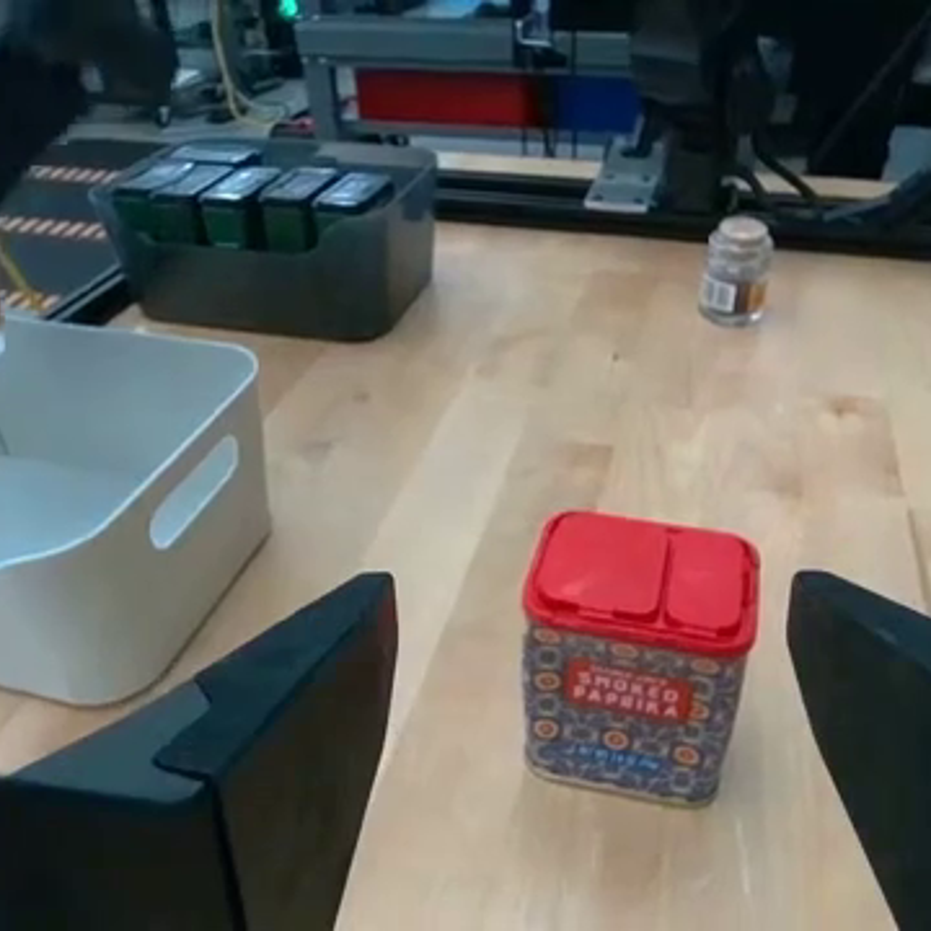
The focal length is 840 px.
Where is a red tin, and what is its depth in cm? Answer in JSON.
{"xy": [640, 655], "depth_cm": 23.4}
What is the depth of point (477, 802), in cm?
27.2
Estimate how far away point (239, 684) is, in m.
0.07
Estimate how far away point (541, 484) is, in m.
0.41
